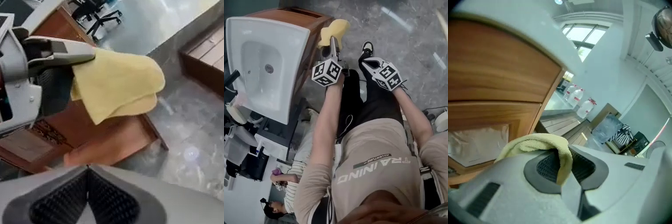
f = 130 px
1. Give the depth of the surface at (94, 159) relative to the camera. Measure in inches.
about 29.4 in
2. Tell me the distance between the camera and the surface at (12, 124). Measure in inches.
about 4.5 in
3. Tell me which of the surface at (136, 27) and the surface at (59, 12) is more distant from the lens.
the surface at (136, 27)
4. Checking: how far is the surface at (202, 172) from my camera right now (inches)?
about 21.6 in
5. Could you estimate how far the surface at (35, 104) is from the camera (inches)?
about 5.3 in
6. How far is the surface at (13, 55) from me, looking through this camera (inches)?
about 4.2 in
